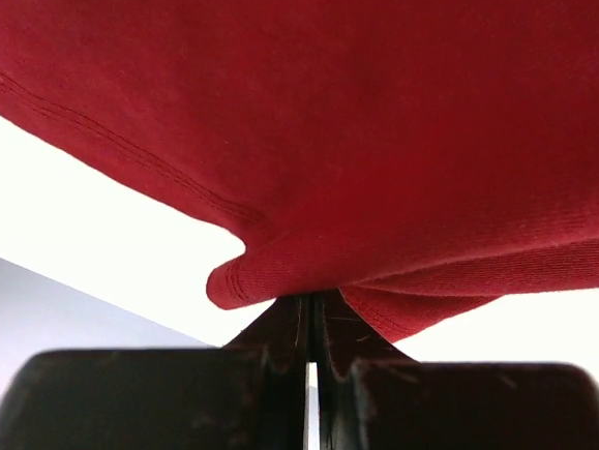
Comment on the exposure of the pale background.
The background is very bright and largely washed out to plain white.
In this picture, how far from the camera is the spot at pixel (557, 105) (m)? Return JSON.
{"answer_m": 0.076}
For this photo, is the spot at pixel (318, 177) or the spot at pixel (426, 68) closer to the camera? Return JSON.
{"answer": "spot at pixel (426, 68)"}
Which is at a greater distance from the camera, the point located at (100, 217) or the spot at pixel (138, 270)? Return JSON.
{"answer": "spot at pixel (138, 270)"}
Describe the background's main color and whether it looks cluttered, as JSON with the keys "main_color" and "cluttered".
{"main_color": "white", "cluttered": false}
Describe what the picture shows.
A dark two-fingered gripper holds a piece of red fabric with stitched hems in front of a pale background.
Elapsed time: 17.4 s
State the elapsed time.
The elapsed time is 17.4 s.
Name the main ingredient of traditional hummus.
Chickpeas
Could you check if the spot at pixel (567, 3) is closer to the camera than 0.1 metres? Return JSON.
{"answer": true}
